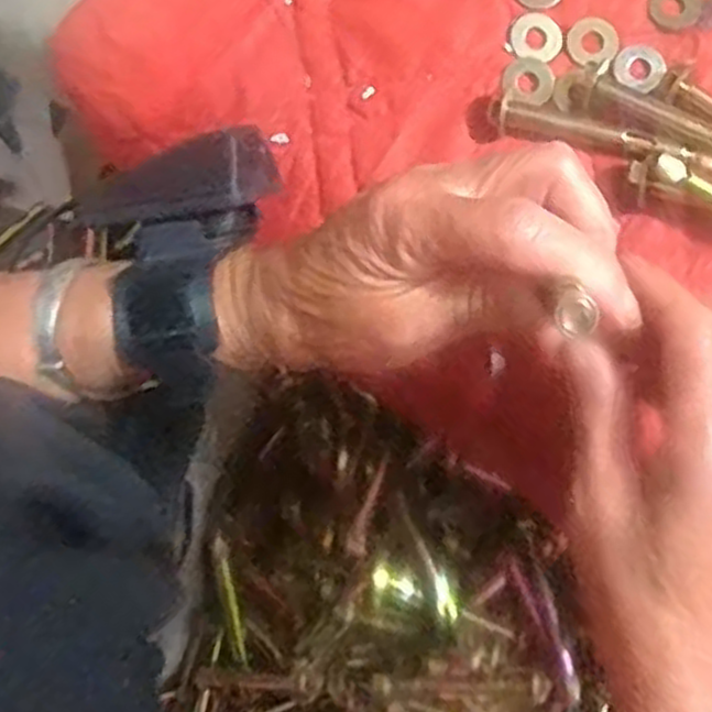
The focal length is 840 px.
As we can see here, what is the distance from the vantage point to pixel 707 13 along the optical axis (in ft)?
1.163

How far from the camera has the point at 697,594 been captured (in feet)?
0.813

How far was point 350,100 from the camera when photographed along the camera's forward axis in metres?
0.379

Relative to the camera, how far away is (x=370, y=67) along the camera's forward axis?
0.376 meters

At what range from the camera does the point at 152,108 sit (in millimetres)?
396

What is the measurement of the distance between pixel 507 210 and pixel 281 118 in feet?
0.602

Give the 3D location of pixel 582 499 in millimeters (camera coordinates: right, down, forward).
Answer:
(73, 44, 267)

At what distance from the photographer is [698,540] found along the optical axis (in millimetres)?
245

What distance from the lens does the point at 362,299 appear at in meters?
0.261

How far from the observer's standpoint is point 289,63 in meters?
0.383

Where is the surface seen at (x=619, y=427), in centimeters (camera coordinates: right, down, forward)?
(8.6, 2.2, 27.0)

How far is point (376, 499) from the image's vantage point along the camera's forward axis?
0.548 m

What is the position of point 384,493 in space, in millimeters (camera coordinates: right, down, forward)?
(22, 81, 547)
